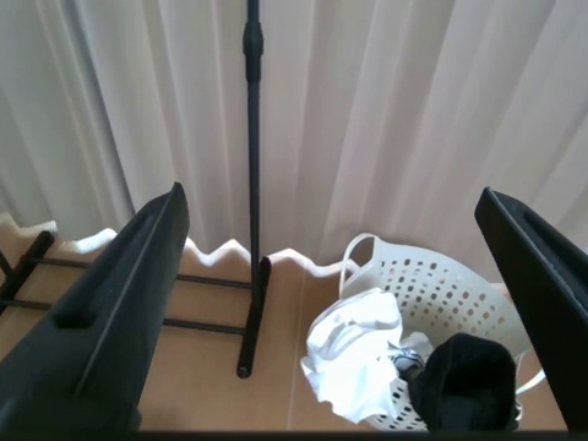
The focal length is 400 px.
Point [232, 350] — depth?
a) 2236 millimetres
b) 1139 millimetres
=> b
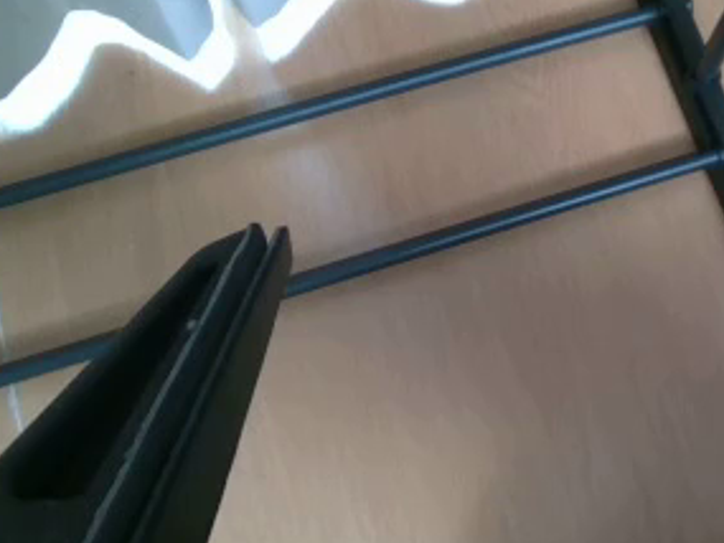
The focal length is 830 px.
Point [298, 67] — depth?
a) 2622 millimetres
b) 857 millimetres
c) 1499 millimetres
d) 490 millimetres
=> b
